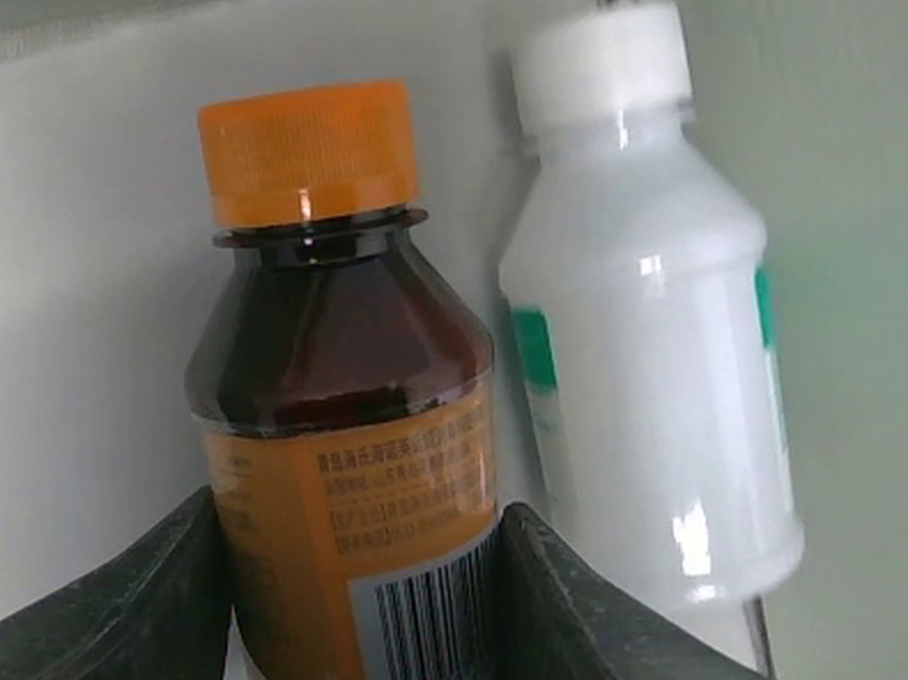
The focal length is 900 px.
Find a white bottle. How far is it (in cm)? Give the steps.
Location: (628, 272)
Edges: (602, 12), (676, 607)
Apparent span = √((676 − 602)² + (607 − 12)²) = 600 px
Actual span ≈ 9.9 cm
Depth = focal length × actual span / apparent span = 900 × 9.9 / 600 = 14.8 cm
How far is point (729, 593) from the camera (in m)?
0.154
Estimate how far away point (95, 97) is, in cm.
14.8
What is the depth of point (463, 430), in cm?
12.0
